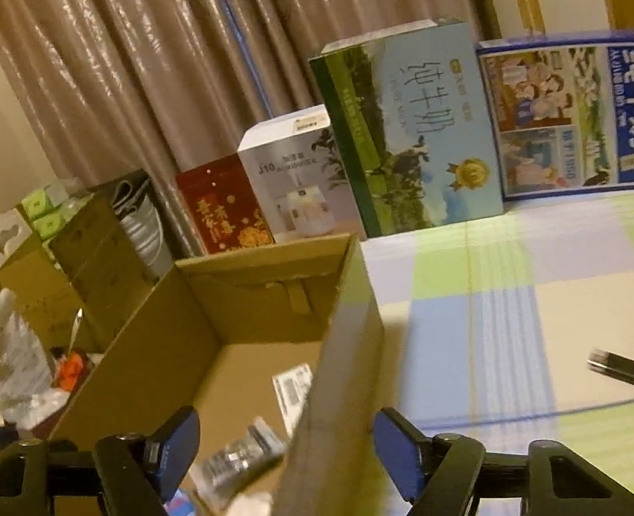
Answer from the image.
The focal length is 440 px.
sensor-to-point (346, 469) distance (m): 0.31
point (18, 15) distance from lens (m): 1.34
point (274, 34) distance from viewpoint (m): 1.32
point (472, 354) depth (from camera) (m): 0.41
point (345, 1) camera distance (m): 1.26
distance between point (472, 354) and point (346, 469) (m): 0.18
